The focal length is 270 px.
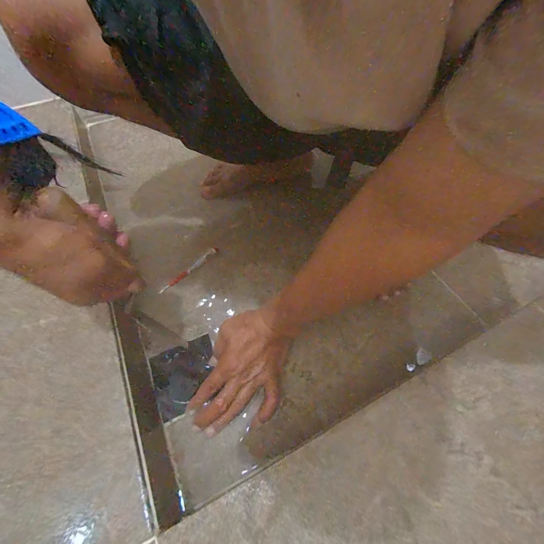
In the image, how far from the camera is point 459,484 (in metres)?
0.265

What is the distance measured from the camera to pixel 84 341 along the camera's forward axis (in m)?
0.346

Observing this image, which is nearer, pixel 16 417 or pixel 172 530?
pixel 172 530

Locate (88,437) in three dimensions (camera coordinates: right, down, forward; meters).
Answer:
(-0.201, 0.181, 0.295)

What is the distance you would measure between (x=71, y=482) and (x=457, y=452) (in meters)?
0.396

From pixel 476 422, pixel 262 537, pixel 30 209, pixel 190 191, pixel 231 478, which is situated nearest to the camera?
pixel 262 537

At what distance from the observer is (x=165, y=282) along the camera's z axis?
1.616 feet

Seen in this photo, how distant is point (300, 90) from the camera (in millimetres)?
316

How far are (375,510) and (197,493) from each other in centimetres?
21.2

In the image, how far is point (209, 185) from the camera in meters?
0.627

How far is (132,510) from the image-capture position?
0.263 m

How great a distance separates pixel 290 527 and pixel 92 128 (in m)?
1.000

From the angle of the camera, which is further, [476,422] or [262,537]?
[476,422]

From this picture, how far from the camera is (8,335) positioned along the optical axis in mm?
353

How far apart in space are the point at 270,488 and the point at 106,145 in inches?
34.29

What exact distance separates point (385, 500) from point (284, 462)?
102 mm

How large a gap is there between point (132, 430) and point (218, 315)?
20.1 centimetres

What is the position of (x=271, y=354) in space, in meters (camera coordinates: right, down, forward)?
(0.000, 0.119, 0.390)

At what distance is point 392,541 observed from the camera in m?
0.244

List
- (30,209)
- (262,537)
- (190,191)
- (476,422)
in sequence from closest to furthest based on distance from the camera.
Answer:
(262,537)
(476,422)
(30,209)
(190,191)

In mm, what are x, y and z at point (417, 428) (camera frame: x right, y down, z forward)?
(160, 172, 296)

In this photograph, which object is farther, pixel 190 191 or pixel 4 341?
pixel 190 191

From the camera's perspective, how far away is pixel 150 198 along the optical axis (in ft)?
2.044
